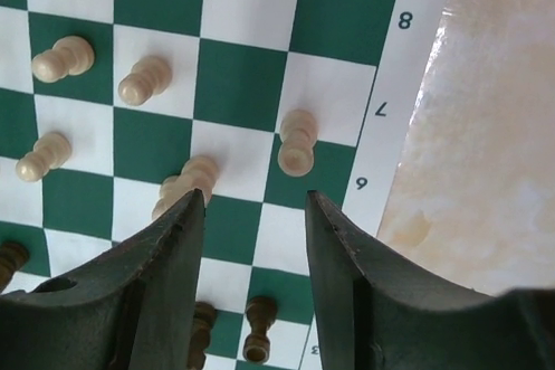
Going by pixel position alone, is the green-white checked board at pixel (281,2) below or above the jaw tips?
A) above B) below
A
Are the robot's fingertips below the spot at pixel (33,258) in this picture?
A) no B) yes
A
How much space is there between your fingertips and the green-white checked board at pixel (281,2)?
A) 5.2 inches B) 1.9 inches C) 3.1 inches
C
